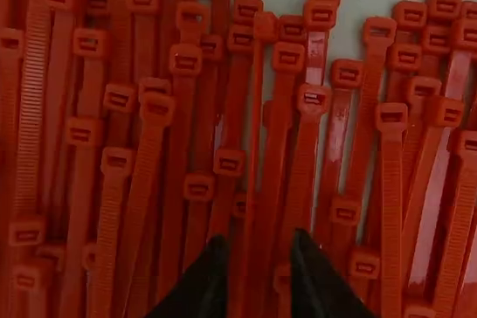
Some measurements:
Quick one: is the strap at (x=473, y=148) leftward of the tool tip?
No

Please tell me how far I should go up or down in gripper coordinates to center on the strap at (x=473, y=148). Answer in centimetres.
Up by 2.1 centimetres

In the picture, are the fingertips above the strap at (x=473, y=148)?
No

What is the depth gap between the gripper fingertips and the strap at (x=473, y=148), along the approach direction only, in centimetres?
~1.9 centimetres

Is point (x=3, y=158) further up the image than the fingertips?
Yes

